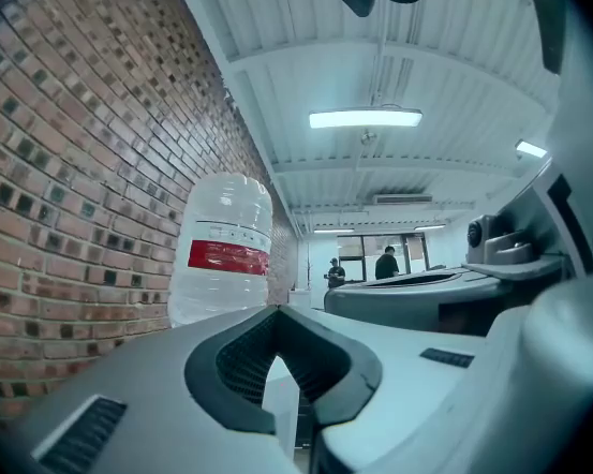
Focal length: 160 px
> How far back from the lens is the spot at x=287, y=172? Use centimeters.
244.9 cm
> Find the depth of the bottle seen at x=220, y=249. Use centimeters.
29.5 cm
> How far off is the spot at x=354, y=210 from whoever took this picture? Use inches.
141.0 in
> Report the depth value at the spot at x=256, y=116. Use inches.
60.9 in
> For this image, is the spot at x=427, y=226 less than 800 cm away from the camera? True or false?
true
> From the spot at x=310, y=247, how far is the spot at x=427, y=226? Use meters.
3.736 m
